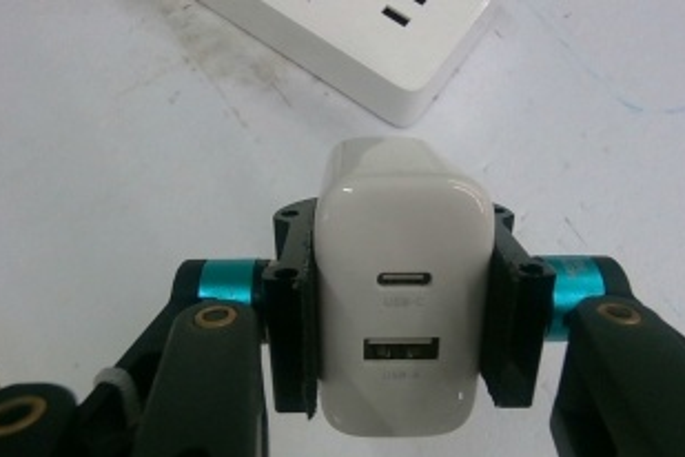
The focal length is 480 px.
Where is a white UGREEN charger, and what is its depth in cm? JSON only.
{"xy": [404, 216], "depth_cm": 8.9}
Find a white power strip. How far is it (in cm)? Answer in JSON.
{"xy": [384, 47], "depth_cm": 20.4}
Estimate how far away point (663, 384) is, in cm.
6.0
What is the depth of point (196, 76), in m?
0.230
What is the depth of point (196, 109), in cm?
22.6
